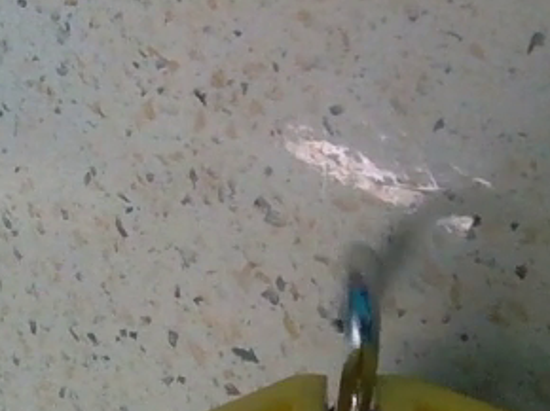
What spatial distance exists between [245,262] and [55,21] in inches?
2.25

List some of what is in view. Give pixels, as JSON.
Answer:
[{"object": "key", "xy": [355, 357]}]

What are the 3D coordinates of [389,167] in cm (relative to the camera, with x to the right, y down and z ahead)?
(1.6, -0.5, 10.1)

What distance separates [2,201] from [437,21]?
0.11m

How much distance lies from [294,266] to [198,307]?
1.03 inches

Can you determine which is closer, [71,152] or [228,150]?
[228,150]

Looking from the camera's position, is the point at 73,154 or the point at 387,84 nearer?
the point at 387,84

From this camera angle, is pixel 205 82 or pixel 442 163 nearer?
pixel 442 163

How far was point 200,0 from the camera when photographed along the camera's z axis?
11.4 cm

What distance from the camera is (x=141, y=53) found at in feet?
0.41

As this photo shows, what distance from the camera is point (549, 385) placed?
0.10m

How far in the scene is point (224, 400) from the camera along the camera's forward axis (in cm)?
13.9

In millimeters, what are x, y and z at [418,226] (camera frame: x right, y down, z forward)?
(20, 3, 101)

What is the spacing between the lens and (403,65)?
0.10 m

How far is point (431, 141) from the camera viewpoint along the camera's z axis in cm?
9.6

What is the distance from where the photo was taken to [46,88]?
145 mm

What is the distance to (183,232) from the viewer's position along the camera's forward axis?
133 mm

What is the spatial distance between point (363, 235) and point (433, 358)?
2.0 centimetres
